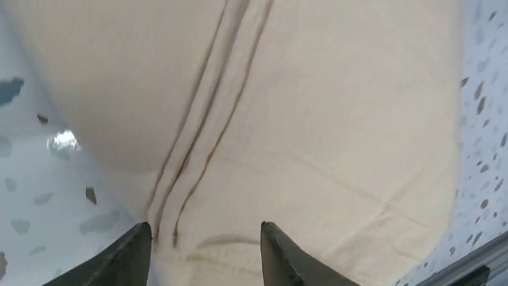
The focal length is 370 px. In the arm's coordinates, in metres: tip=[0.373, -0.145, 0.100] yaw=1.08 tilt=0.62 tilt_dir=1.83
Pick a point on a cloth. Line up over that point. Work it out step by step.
Cloth: at (207, 41)
Spot straight below the gripper: (140, 148)
Gap right in the picture ≈ 0.041 m
Gap up in the picture ≈ 0.062 m
Picture right, in the arm's axes = (cos(yaw), sin(yaw)) = (cos(1.08), sin(1.08)) = (0.471, 0.882)
Picture up, in the arm's axes = (-sin(yaw), cos(yaw)) = (-0.882, 0.471)
Move = gap right × picture right + gap up × picture up = 0.041 × (0.471, 0.882) + 0.062 × (-0.882, 0.471) = (-0.035, 0.065) m
Target = tip + move = (0.373, -0.145) + (-0.035, 0.065) = (0.338, -0.080) m
Length of the move = √((-0.035)² + 0.065²) = 0.074 m
Already lined up (within 0.02 m)? 0.074 ≥ 0.02, so no
